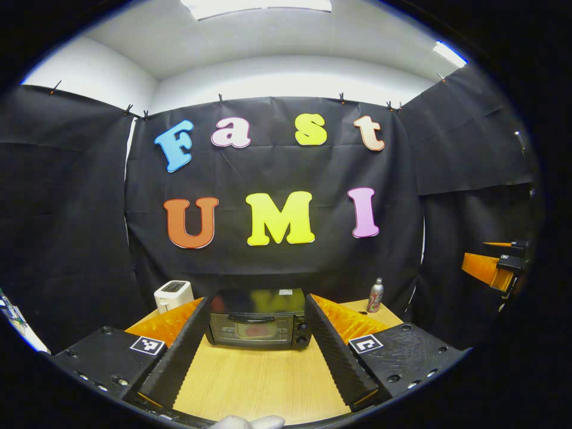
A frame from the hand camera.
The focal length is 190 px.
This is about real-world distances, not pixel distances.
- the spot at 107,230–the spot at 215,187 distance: 662mm
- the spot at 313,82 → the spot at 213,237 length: 1337mm
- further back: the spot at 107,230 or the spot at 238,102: The spot at 238,102
